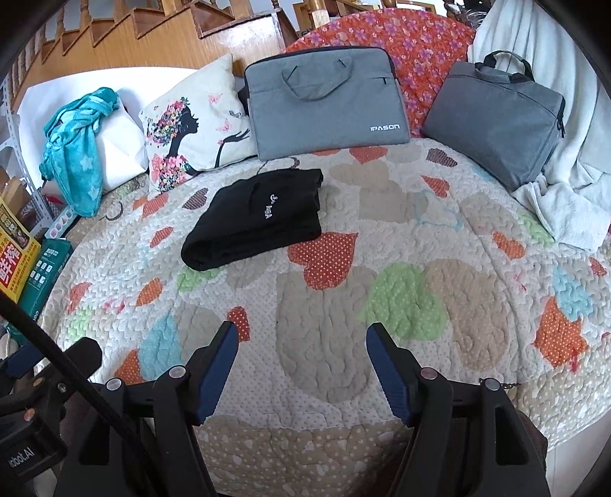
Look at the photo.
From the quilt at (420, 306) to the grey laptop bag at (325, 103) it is 49cm.
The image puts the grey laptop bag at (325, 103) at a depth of 46cm.
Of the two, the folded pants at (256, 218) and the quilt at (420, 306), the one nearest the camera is the quilt.
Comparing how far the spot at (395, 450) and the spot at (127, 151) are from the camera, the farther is the spot at (127, 151).
